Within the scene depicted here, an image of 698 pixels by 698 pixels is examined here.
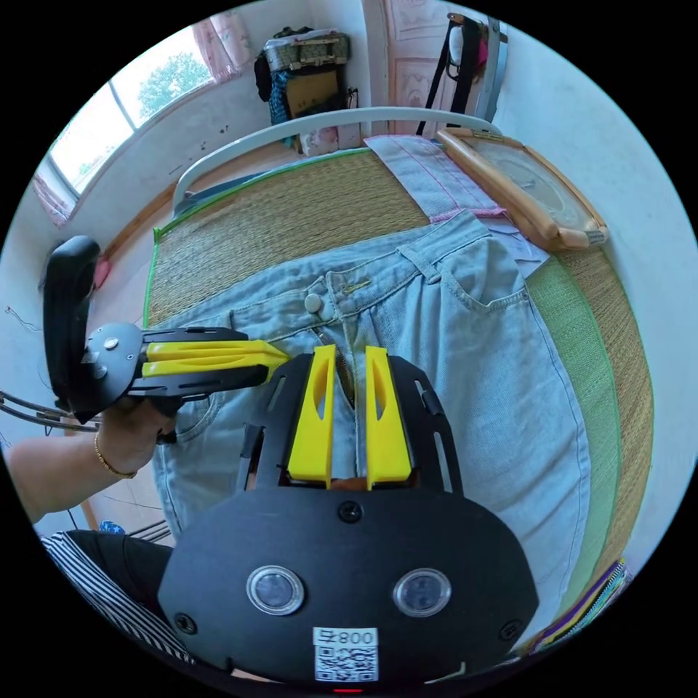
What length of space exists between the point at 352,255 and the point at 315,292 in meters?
0.068

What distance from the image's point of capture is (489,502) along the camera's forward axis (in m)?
0.153

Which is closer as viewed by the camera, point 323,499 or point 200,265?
point 323,499

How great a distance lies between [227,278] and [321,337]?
171mm

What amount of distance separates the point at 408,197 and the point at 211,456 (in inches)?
17.56

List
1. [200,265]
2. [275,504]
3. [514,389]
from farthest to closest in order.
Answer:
[200,265], [514,389], [275,504]

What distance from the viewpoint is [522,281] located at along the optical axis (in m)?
0.210

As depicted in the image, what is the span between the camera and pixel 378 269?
0.735 ft

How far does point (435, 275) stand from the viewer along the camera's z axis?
20.9 cm

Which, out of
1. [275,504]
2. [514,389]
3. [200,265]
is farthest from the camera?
[200,265]

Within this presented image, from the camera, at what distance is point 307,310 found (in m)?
0.217

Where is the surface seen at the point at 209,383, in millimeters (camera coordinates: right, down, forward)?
(-119, 24, 145)

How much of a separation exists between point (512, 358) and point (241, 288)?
0.341m

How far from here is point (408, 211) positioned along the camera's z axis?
25.4 centimetres

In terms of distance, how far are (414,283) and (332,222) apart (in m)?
0.153

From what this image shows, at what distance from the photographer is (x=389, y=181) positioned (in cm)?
27.6

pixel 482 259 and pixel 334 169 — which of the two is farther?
pixel 334 169

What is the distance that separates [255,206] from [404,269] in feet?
0.949

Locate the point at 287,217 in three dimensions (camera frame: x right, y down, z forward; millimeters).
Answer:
(-101, -210, 266)

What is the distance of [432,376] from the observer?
191 mm

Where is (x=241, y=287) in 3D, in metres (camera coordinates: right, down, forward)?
(-0.145, -0.087, 0.236)

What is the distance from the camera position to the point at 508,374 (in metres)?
0.187

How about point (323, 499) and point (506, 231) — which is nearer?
point (323, 499)
